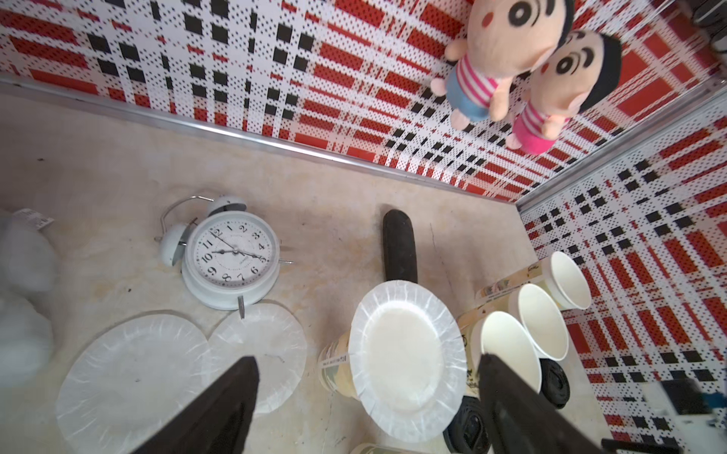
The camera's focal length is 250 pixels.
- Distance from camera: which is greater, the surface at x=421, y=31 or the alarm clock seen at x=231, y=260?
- the surface at x=421, y=31
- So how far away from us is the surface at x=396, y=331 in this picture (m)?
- 0.229 meters
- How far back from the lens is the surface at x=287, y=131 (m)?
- 0.514 meters
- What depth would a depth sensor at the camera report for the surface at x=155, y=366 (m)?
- 0.273 meters
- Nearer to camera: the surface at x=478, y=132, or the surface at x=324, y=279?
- the surface at x=324, y=279
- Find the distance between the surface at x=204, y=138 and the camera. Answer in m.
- 0.418 meters
